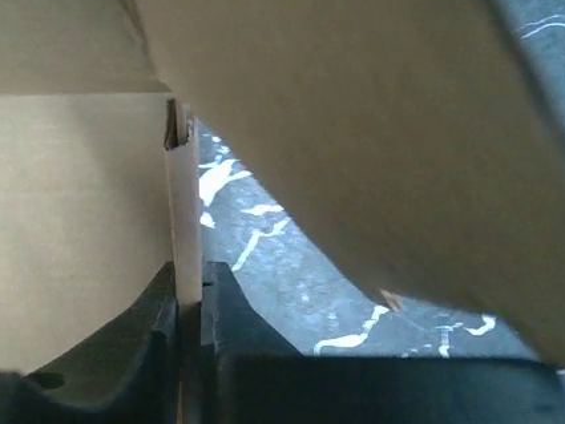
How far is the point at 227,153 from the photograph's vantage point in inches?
6.96

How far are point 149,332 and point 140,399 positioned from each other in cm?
2.5

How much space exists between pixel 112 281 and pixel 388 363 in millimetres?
146

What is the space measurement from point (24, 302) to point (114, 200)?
4.1 cm

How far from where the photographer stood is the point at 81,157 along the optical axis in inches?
6.41

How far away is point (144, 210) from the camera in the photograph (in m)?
0.167

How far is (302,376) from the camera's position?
0.034 m

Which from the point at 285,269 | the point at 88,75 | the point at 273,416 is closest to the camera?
the point at 273,416

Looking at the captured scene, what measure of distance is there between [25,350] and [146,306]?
8.1 cm

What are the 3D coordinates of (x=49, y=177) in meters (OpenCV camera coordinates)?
(-0.068, -0.010, 0.162)

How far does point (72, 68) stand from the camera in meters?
0.160

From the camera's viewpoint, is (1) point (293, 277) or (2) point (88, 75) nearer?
(2) point (88, 75)

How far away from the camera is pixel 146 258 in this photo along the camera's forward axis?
169 millimetres

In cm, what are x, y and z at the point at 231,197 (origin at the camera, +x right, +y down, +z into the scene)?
(-1.6, -0.5, 17.8)

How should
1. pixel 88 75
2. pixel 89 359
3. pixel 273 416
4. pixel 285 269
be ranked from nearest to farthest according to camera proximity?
pixel 273 416 < pixel 89 359 < pixel 88 75 < pixel 285 269

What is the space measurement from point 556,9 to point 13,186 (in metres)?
0.178

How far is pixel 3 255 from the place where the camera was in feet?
0.531

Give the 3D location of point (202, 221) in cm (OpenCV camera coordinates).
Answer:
(-2.5, 0.3, 17.7)

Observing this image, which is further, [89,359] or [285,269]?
[285,269]

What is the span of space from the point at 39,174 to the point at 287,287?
8.3cm

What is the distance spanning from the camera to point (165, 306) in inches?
4.25

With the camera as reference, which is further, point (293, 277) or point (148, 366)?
point (293, 277)

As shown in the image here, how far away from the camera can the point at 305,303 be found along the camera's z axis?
18.5 cm
